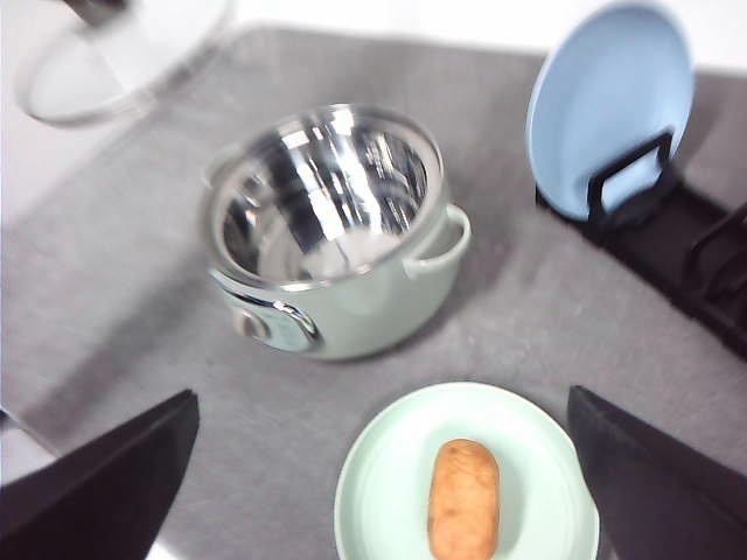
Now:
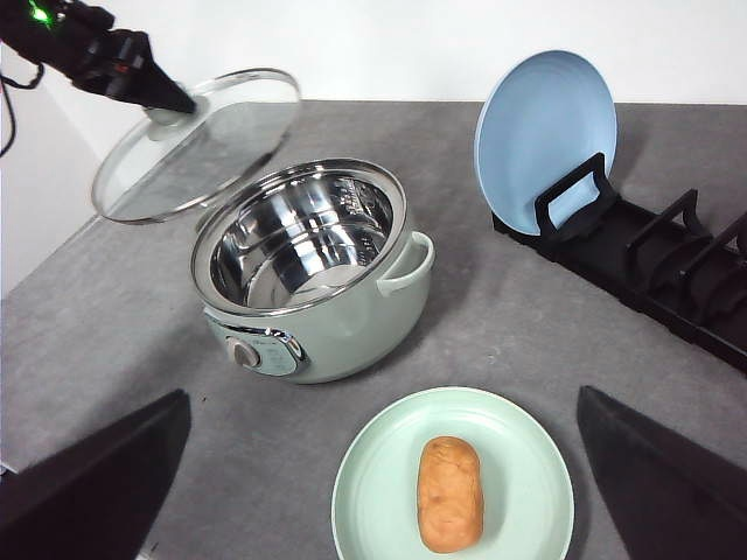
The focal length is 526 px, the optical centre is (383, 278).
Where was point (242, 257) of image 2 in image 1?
[255, 215]
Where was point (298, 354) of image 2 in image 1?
[311, 331]
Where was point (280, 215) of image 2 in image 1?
[298, 166]
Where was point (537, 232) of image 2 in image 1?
[585, 215]
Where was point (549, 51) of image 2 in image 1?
[625, 6]
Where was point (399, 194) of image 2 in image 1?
[436, 159]
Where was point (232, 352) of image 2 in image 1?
[241, 322]
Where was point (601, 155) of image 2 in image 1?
[669, 137]
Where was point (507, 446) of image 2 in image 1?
[529, 455]
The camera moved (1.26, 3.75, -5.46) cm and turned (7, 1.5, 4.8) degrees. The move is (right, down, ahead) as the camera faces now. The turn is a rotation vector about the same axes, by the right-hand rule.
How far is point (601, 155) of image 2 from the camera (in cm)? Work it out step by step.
Same point in image 1: (669, 137)
Lens distortion: small
Corrected for the turn = (669, 137) rotated by (-7, -1.5, -4.8) degrees = (634, 184)
Parallax in x = 634 − 601 = 33 px
Pixels from centre = 634 − 383 = 251 px
Depth = (focal length × move right − pixels from centre × move ahead) / parallax = (526 × 1.26 − 251 × (-5.46)) / 33 = (662.76 − (-1370.46)) / 33 = 2033.22 / 33 = 61.6 cm
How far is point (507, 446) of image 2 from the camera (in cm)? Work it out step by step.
Same point in image 1: (529, 455)
Lens distortion: small
Corrected for the turn = (529, 455) rotated by (-7, -1.5, -4.8) degrees = (539, 515)
Parallax in y = 515 − 446 = 69 px
Pixels from centre = 515 − 278 = 237 px
Depth = (focal length × move down − pixels from centre × move ahead) / parallax = (526 × 3.75 − 237 × (-5.46)) / 69 = (1972.5 − (-1294.02)) / 69 = 3266.52 / 69 = 47.3 cm
